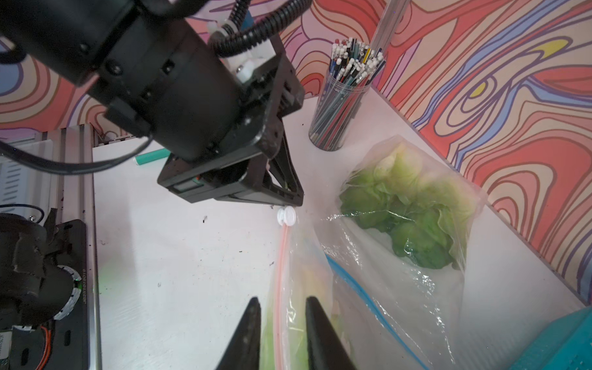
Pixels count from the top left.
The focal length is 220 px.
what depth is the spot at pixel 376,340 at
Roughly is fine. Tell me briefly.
It's about 32 centimeters away.
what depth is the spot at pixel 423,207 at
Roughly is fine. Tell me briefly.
It's about 33 centimeters away.
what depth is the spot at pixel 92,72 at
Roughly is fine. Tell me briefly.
It's about 9 centimeters away.
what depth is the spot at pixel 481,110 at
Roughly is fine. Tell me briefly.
It's about 49 centimeters away.
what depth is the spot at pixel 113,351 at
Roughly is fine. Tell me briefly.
It's about 25 centimeters away.
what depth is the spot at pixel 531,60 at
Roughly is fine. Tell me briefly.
It's about 41 centimeters away.
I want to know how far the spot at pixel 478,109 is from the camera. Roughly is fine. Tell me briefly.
Close to 50 centimeters.
